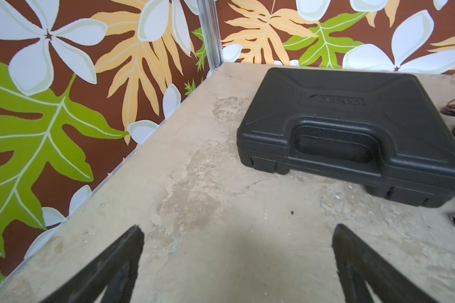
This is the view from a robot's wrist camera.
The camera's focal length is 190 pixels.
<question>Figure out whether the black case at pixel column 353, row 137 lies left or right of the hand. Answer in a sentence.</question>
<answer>Relative to my fingers, the black case at pixel column 353, row 137 is on my right.</answer>
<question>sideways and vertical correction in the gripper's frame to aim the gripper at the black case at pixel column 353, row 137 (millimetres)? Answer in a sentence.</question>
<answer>The in-plane displacement from the gripper axis to the black case at pixel column 353, row 137 amounts to 135 millimetres to the right and 23 millimetres down.</answer>
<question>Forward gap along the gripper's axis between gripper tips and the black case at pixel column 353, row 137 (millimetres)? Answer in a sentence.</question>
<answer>The approach-axis offset between the TCP and the black case at pixel column 353, row 137 is 135 millimetres.</answer>
